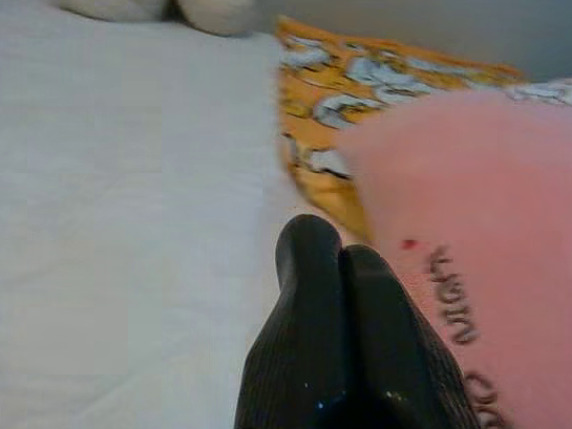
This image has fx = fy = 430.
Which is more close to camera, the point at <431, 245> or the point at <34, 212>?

point at <431, 245>

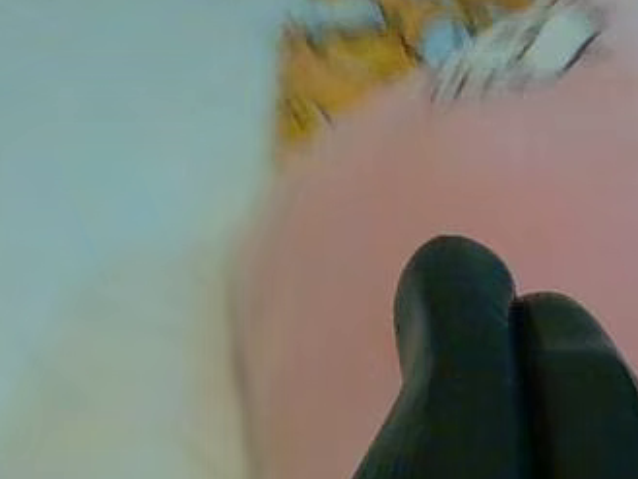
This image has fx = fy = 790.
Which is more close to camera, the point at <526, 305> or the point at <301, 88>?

point at <526, 305>

